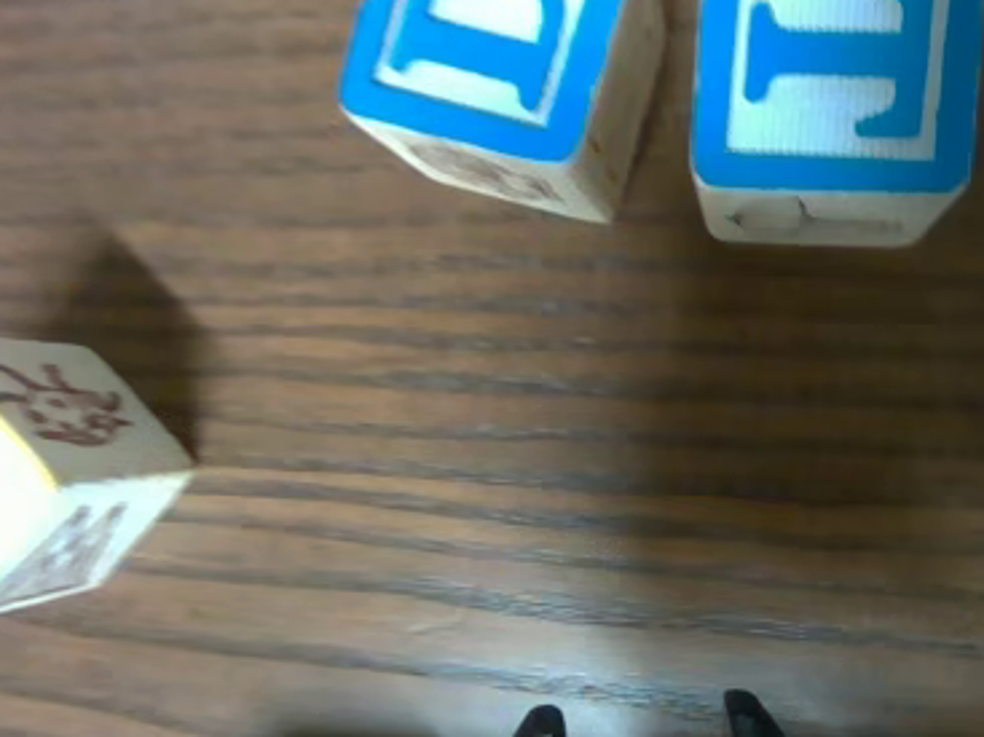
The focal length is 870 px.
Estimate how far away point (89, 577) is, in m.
0.14
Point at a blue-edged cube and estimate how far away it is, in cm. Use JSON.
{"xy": [500, 76], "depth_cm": 10.0}
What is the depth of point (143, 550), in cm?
14.4
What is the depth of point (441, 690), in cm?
13.7
